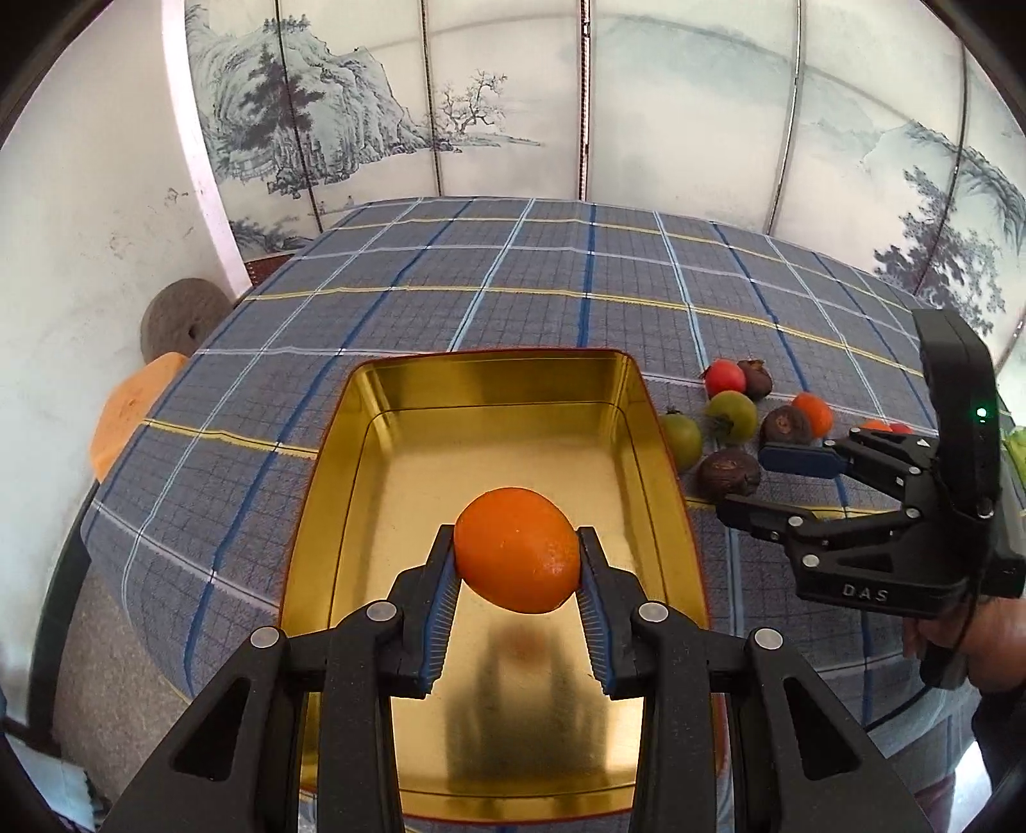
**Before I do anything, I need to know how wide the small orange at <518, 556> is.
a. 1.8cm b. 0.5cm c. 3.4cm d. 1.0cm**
c

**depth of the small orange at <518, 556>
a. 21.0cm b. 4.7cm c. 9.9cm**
c

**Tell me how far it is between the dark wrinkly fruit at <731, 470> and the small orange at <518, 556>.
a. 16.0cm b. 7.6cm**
a

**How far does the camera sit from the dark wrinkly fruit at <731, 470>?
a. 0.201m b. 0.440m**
a

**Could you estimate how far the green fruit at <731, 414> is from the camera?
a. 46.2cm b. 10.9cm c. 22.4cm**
c

